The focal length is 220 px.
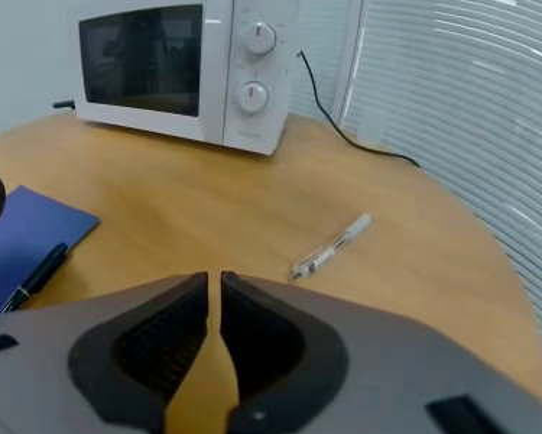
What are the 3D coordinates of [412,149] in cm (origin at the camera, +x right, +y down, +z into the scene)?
(40.1, -16.5, 56.2)

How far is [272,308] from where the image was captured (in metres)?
0.079

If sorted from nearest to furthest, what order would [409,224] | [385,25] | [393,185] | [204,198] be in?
[204,198]
[409,224]
[393,185]
[385,25]

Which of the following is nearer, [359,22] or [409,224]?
[409,224]

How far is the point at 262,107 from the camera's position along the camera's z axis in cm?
26.1

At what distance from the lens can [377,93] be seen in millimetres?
558

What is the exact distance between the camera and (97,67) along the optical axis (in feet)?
0.813

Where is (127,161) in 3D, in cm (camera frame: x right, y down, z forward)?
(-20.5, -7.4, 26.3)

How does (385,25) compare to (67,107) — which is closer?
(385,25)

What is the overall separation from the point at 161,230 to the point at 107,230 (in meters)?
0.052

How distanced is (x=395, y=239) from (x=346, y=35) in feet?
2.054

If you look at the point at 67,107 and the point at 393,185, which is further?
the point at 67,107

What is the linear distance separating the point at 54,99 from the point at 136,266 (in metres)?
1.540

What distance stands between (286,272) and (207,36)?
29.1cm

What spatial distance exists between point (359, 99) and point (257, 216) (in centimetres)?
58.2

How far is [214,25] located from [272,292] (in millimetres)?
293

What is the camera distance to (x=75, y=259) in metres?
0.140

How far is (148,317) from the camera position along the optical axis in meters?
0.063

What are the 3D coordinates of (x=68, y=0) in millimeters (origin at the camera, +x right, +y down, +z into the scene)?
(-1091, -1182, 487)

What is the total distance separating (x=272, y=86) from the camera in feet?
0.830

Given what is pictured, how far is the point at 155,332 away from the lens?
6.6cm

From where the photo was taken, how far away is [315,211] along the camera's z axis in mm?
263

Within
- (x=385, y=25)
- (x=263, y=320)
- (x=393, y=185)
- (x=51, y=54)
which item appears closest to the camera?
(x=263, y=320)
